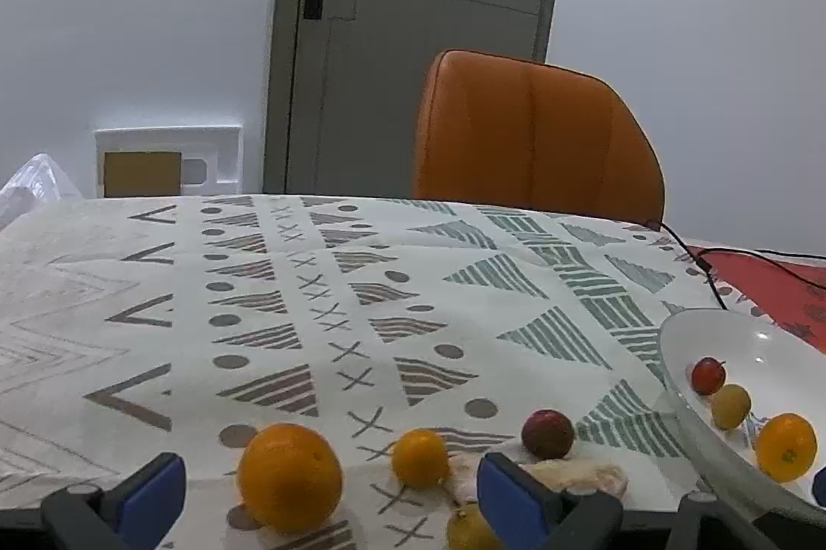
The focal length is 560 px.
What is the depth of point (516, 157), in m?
0.793
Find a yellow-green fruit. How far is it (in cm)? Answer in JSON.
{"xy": [475, 537], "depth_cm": 18.9}
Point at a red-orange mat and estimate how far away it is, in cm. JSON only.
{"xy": [803, 293], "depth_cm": 51.2}
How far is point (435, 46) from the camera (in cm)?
153.1
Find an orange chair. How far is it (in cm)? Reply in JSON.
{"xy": [535, 134], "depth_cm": 80.3}
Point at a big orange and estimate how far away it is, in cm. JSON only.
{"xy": [289, 477], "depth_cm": 19.1}
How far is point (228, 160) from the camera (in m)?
1.607
